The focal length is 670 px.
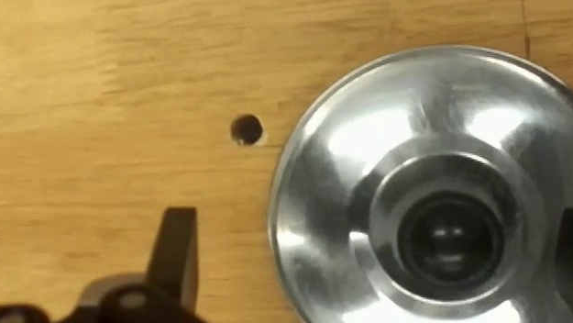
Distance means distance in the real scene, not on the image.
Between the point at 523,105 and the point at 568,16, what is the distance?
0.030 m

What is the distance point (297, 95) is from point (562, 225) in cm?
7.8

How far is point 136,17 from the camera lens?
20.2 centimetres

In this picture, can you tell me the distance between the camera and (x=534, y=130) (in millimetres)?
173

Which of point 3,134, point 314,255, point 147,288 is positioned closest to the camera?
point 147,288

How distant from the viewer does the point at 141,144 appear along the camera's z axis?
0.669 ft

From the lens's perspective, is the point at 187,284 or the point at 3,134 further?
the point at 3,134

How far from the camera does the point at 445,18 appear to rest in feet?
0.616

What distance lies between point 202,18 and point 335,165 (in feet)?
0.198

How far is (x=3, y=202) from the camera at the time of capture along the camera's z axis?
21.3 cm

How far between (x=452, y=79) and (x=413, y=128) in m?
0.016

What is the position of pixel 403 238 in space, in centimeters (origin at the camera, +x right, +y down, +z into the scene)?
(2.9, 1.9, 16.8)

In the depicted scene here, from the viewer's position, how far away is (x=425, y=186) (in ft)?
0.552

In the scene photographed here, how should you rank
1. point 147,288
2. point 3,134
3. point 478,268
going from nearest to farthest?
point 147,288 < point 478,268 < point 3,134

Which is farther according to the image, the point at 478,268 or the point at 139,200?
the point at 139,200

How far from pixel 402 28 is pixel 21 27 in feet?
0.384

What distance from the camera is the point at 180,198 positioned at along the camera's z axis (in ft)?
0.667

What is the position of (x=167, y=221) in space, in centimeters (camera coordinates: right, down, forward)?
(-2.5, 1.3, 14.2)

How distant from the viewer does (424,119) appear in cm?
17.6

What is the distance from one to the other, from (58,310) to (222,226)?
0.201ft

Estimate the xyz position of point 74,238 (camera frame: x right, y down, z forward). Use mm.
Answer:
(-67, 24, 210)

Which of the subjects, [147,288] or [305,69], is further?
[305,69]

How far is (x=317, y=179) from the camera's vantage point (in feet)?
0.600
